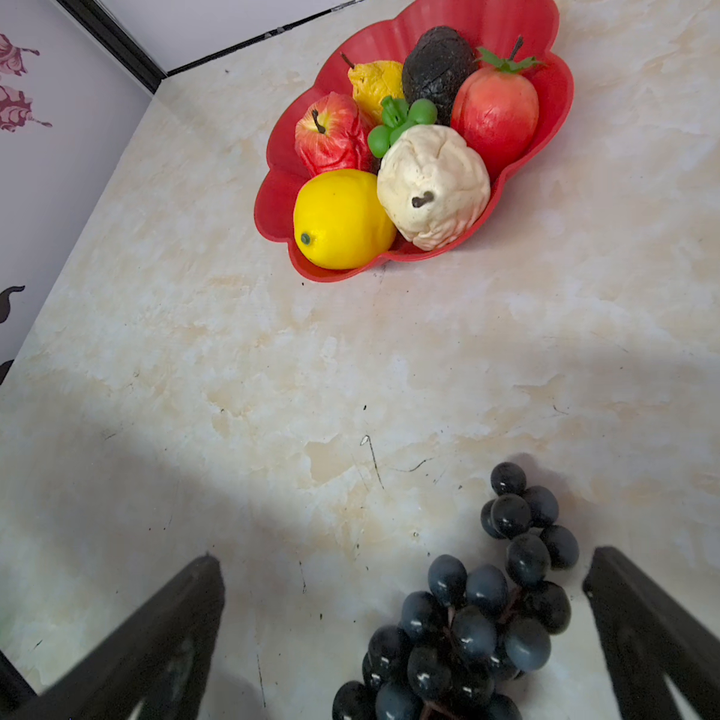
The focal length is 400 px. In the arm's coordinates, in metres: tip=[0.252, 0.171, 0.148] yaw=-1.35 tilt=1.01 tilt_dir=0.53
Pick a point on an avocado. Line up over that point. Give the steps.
Avocado: at (442, 58)
Where the gripper would land: (508, 575)
Offset right in the image: about -0.007 m
Offset up in the image: about 0.308 m
Image right, in the arm's axes = (cos(yaw), sin(yaw)) = (cos(-1.35), sin(-1.35)) = (0.219, -0.976)
Image up, in the arm's axes = (-sin(yaw), cos(yaw)) = (0.976, 0.219)
Move = offset right * image right + offset up * image up = -0.007 * (0.219, -0.976) + 0.308 * (0.976, 0.219) = (0.299, 0.074) m
Goal = tip + move = (0.252, 0.171) + (0.299, 0.074) = (0.551, 0.245) m
Distance to move = sqrt(0.299^2 + 0.074^2) = 0.308 m
Lined up before moving (within 0.02 m)? 0.308 >= 0.02, so no
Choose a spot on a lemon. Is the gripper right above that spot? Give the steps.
Lemon: at (342, 226)
Where the gripper would land: (508, 575)
Offset right in the image: about -0.075 m
Offset up in the image: about 0.180 m
Image right, in the arm's axes = (cos(yaw), sin(yaw)) = (cos(-1.35), sin(-1.35)) = (0.219, -0.976)
Image up, in the arm's axes = (-sin(yaw), cos(yaw)) = (0.976, 0.219)
Move = offset right * image right + offset up * image up = -0.075 * (0.219, -0.976) + 0.180 * (0.976, 0.219) = (0.159, 0.113) m
Goal = tip + move = (0.252, 0.171) + (0.159, 0.113) = (0.411, 0.284) m
Distance to move = sqrt(0.159^2 + 0.113^2) = 0.195 m
Lined up (within 0.02 m)? 0.195 >= 0.02, so no
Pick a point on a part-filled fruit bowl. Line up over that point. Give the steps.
Part-filled fruit bowl: at (442, 128)
Where the gripper would land: (508, 575)
Offset right in the image: about -0.003 m
Offset up in the image: about 0.211 m
Image right, in the arm's axes = (cos(yaw), sin(yaw)) = (cos(-1.35), sin(-1.35)) = (0.219, -0.976)
Image up, in the arm's axes = (-sin(yaw), cos(yaw)) = (0.976, 0.219)
Move = offset right * image right + offset up * image up = -0.003 * (0.219, -0.976) + 0.211 * (0.976, 0.219) = (0.205, 0.049) m
Goal = tip + move = (0.252, 0.171) + (0.205, 0.049) = (0.457, 0.220) m
Distance to move = sqrt(0.205^2 + 0.049^2) = 0.211 m
Lined up before moving (within 0.02 m)? 0.211 >= 0.02, so no
